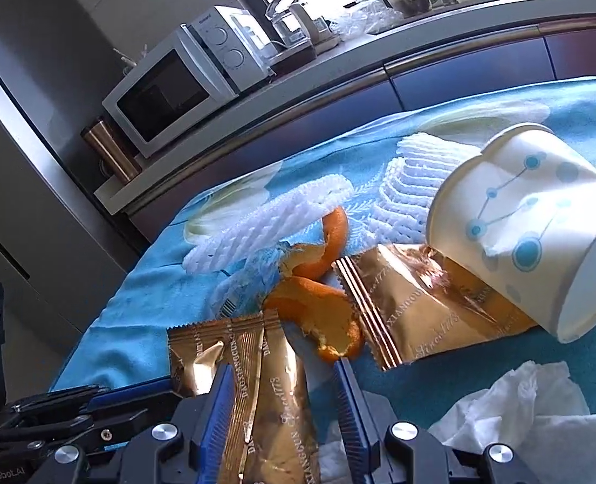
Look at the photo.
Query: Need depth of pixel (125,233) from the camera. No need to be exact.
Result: 83 centimetres
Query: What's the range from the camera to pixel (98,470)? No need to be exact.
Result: 5 centimetres
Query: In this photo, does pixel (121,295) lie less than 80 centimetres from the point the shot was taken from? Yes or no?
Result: yes
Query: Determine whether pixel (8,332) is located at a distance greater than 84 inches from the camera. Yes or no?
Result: no
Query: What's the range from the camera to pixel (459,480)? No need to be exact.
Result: 6 centimetres
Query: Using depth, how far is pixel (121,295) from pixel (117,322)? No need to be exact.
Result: 7 centimetres
